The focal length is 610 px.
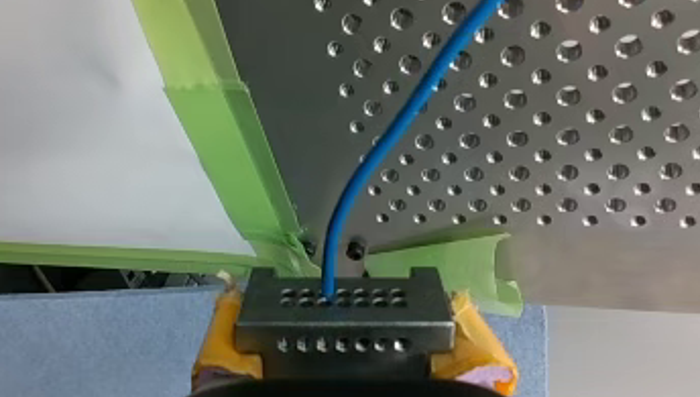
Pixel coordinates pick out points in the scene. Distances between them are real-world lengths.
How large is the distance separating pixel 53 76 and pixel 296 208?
0.142 meters

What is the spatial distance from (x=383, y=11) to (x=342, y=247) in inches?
5.95

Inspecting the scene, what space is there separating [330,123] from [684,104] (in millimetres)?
146

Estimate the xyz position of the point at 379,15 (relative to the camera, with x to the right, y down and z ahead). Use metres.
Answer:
(0.012, -0.072, 0.246)

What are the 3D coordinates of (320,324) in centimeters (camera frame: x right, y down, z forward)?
(-0.5, 2.3, 11.1)

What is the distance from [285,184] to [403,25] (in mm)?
115

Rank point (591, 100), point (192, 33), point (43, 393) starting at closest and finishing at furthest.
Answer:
1. point (591, 100)
2. point (192, 33)
3. point (43, 393)

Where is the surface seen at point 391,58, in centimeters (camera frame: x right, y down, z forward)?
(1.7, -5.8, 25.8)

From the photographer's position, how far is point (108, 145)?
13.55 inches

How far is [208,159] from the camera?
0.330 meters

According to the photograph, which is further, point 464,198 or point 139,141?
point 139,141

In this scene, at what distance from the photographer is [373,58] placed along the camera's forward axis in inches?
10.26

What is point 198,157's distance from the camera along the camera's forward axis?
0.331 metres

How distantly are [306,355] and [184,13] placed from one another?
0.199 metres

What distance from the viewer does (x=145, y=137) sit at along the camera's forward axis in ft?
1.084

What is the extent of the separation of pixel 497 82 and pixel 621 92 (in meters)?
0.048

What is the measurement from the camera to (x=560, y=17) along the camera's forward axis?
0.755ft

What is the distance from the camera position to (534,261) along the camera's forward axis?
1.069 feet

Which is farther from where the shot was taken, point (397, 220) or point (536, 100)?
point (397, 220)

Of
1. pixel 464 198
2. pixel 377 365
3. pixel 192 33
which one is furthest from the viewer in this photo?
pixel 464 198

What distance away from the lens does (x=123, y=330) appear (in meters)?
0.437

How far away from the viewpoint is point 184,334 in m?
0.428

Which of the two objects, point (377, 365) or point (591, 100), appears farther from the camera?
point (591, 100)
